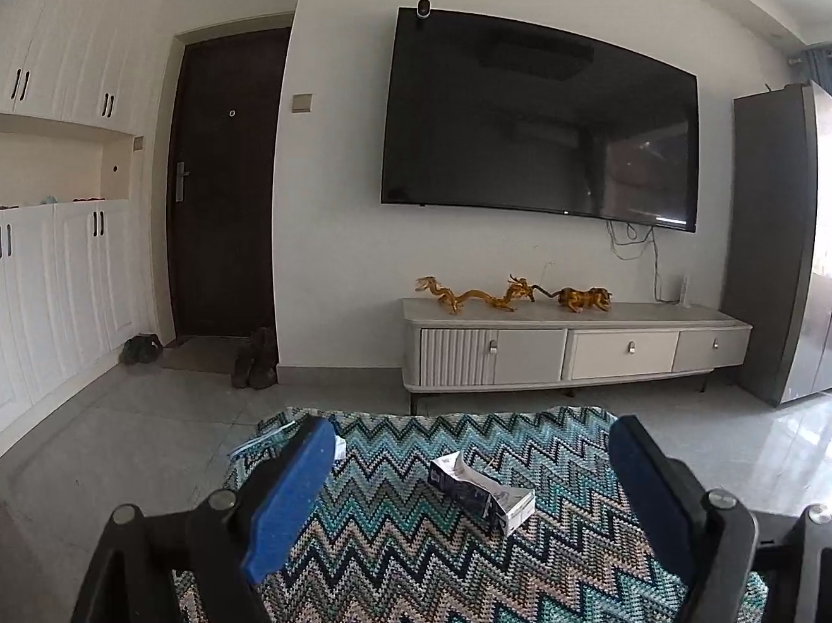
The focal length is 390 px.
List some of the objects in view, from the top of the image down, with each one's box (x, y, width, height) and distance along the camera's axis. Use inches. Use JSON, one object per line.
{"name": "black television", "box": [382, 8, 317, 224], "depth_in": 57.2}
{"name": "dark brown door", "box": [167, 28, 123, 308], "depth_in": 72.9}
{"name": "golden dragon figurine", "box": [416, 275, 118, 39], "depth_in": 64.0}
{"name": "golden dragon figurine", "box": [532, 284, 80, 28], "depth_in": 65.2}
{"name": "white tv cabinet", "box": [402, 298, 349, 115], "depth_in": 59.9}
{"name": "dark shoe", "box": [248, 328, 31, 62], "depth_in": 63.2}
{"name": "dark shoe", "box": [231, 329, 32, 60], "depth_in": 66.4}
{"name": "dark shoe", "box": [137, 334, 27, 30], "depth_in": 66.8}
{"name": "white tissue box", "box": [428, 451, 108, 86], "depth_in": 14.8}

